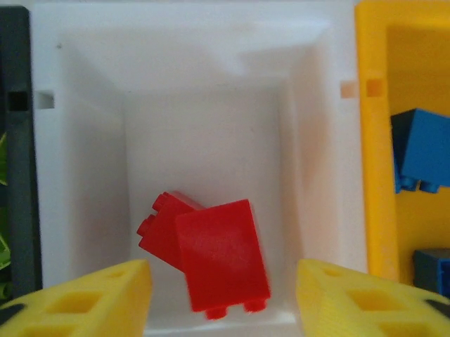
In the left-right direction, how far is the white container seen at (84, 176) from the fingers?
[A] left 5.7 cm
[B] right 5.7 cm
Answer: A
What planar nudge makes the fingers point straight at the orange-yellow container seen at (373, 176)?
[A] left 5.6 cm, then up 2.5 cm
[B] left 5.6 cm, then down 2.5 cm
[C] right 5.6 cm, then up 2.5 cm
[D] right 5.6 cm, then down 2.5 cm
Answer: C
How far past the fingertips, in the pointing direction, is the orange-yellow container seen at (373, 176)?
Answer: 2.3 cm
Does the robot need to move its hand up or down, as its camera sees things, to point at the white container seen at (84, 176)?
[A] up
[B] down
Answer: A
